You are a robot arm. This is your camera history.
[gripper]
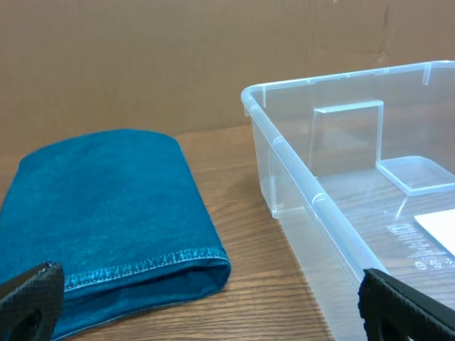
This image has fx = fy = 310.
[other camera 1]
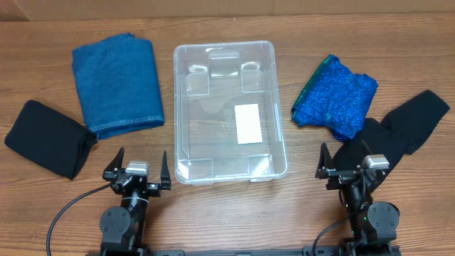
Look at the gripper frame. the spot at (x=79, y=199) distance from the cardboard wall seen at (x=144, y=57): 12.4in.
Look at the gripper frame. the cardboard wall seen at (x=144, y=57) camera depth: 21.1in.
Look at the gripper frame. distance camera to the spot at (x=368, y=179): 16.4in.
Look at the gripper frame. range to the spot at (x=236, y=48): 21.8in.
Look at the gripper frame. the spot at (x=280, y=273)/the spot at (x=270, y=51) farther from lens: The spot at (x=270, y=51).
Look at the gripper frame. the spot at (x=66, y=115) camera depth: 22.3in.
